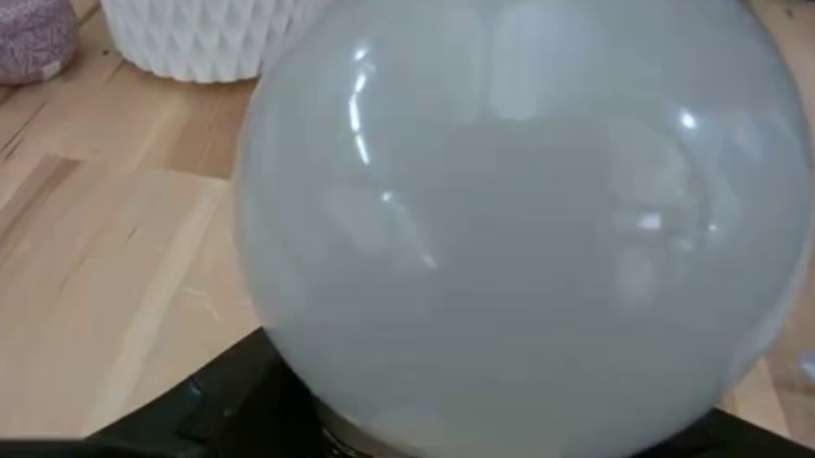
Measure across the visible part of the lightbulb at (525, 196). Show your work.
Actual size ≈ 6.2 cm
Edge pixels: (238, 241), (811, 152)
Size in the image = sqrt((811 - 238)^2 + (241 - 152)^2) = 580 px
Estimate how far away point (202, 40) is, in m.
0.265
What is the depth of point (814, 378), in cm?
19.7
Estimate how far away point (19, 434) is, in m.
0.171
